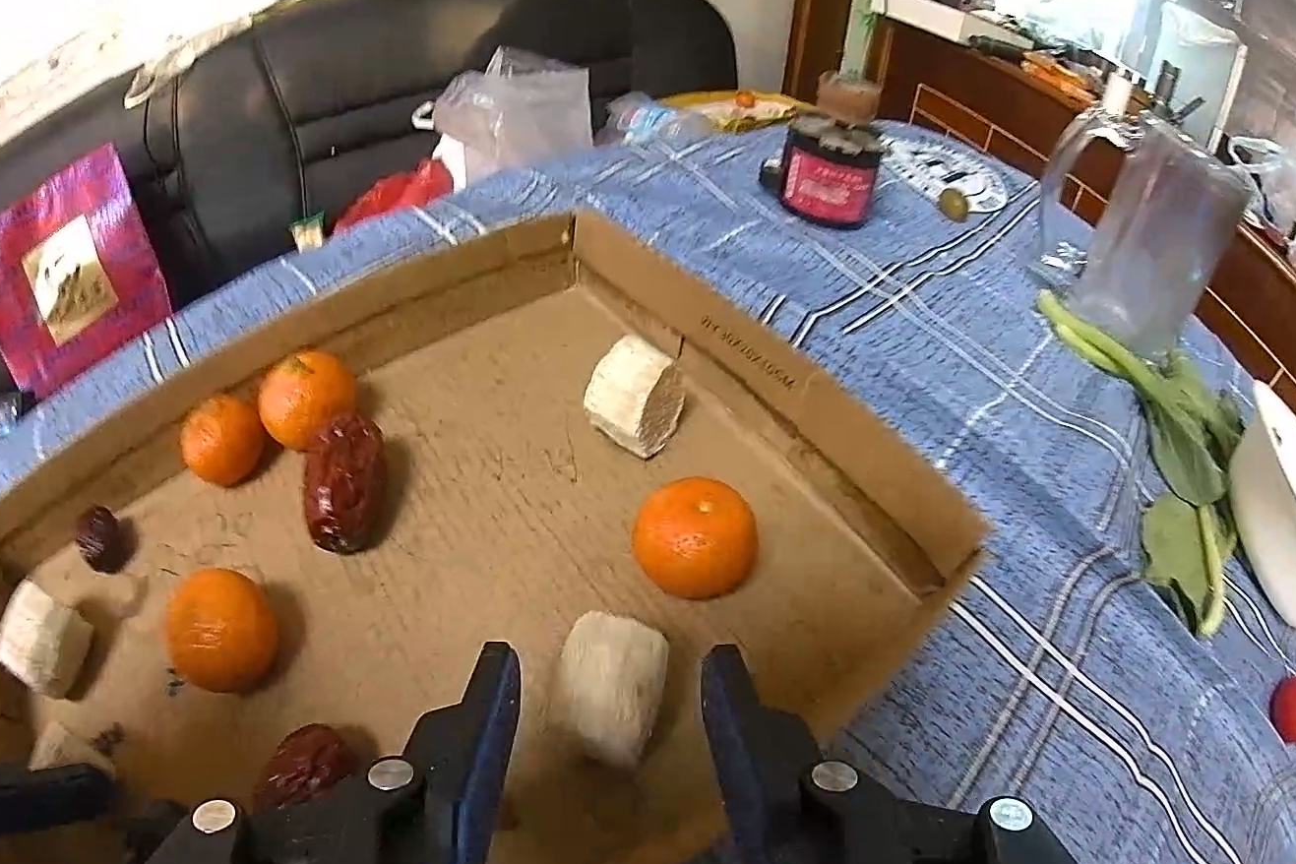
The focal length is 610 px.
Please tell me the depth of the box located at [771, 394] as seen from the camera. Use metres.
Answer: Looks like 0.19m.
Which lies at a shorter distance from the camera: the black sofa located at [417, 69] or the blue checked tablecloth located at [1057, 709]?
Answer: It looks like the blue checked tablecloth is nearer.
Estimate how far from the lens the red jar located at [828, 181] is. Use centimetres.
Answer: Approximately 29cm.
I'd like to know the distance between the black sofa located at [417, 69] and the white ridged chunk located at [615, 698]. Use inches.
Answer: Roughly 41in.
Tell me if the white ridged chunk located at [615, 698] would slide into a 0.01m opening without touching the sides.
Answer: No.
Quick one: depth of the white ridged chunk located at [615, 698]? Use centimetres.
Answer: Roughly 13cm.
